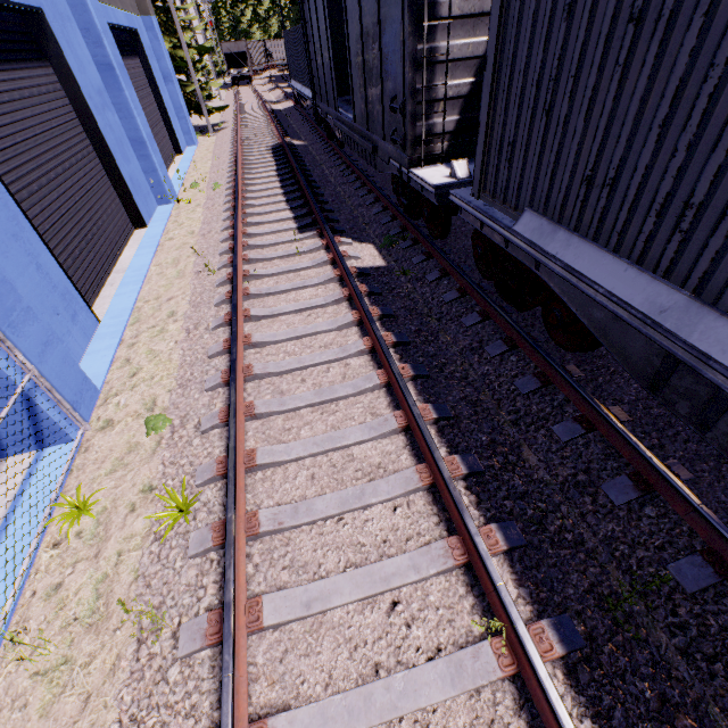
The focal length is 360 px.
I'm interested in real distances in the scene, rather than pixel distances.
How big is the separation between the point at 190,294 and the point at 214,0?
266ft

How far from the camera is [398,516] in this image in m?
3.59

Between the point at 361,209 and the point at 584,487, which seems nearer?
the point at 584,487

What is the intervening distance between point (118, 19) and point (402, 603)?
62.8 feet

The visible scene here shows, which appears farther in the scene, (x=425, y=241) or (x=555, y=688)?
(x=425, y=241)

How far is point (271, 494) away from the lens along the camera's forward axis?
388 cm

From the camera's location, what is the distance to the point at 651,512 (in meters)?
3.42

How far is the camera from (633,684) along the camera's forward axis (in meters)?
2.59

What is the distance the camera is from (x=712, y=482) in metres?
3.54

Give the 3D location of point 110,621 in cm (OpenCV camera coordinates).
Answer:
(-224, 228, 321)

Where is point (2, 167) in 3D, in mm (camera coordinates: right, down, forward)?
(-5728, -3112, 5773)

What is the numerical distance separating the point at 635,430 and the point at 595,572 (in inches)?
67.6

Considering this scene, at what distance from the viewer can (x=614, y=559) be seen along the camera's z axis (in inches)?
127

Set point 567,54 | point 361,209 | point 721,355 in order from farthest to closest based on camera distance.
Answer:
point 361,209 → point 567,54 → point 721,355

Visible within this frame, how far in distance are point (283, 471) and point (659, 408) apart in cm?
440

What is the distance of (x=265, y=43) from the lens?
6341 cm

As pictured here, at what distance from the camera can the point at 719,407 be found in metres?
2.83

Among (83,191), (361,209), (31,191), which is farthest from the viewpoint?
(361,209)

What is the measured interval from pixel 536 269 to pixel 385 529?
141 inches

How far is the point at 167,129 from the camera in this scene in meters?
17.0

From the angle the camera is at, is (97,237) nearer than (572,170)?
No

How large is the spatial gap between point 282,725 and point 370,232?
8734 mm

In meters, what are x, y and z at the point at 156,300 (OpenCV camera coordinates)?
(-4.22, -1.28, 7.41)
